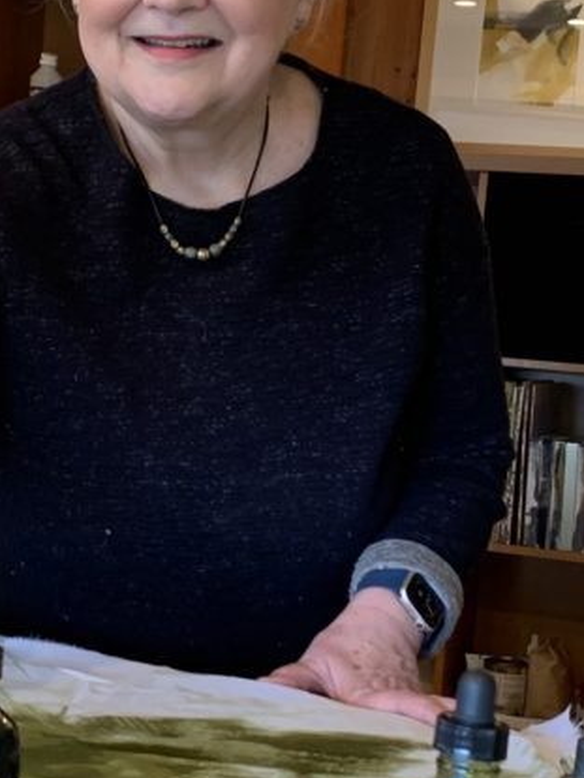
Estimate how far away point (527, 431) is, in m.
3.713
